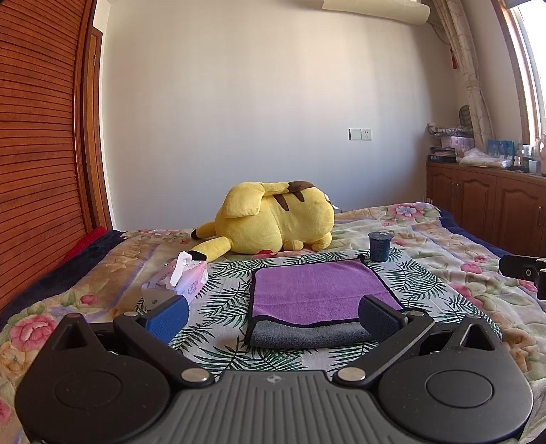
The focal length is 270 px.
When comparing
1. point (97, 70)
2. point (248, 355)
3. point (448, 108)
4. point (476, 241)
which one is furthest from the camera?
point (448, 108)

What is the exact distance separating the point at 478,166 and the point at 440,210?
0.560 m

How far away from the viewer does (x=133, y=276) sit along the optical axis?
2.021 ft

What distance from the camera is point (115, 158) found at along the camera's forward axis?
163.1 cm

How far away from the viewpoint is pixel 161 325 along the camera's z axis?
0.103 metres

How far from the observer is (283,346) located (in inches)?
13.48

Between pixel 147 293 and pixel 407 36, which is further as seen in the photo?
pixel 407 36

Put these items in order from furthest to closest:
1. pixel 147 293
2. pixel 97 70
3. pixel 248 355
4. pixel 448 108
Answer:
pixel 448 108 > pixel 97 70 > pixel 147 293 > pixel 248 355

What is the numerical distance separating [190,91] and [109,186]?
2.941 feet

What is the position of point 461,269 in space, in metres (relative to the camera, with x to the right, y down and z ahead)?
(0.495, 0.119, 0.558)

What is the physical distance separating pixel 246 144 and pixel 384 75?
44.32 inches

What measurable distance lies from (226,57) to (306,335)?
5.773 ft

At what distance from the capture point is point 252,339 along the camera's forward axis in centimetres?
34.3

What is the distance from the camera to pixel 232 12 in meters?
1.419

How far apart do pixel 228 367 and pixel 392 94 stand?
1.953 metres

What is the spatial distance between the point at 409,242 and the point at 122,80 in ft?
6.611

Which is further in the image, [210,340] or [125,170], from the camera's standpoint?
[125,170]

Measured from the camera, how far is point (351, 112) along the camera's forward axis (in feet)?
5.410

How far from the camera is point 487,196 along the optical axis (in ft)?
3.691

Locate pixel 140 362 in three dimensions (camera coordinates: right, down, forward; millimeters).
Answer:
(-37, 38, 59)

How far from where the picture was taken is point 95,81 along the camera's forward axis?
1.395 metres

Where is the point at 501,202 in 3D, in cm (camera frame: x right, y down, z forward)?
(121.5, -12.7, 101.5)

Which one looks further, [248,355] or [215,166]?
[215,166]
